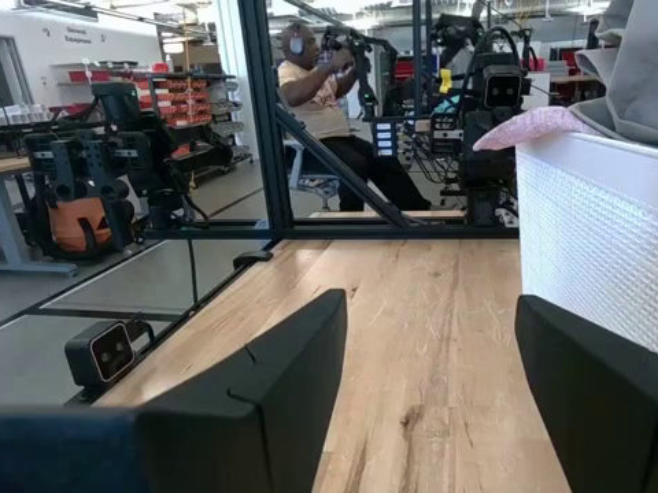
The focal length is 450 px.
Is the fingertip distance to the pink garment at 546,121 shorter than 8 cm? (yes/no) No
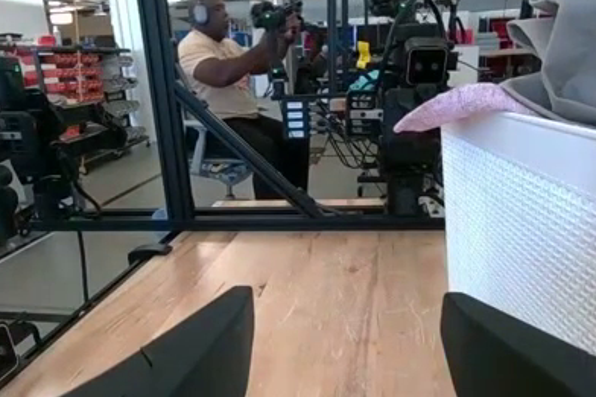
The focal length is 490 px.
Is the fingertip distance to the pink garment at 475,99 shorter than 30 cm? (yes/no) Yes
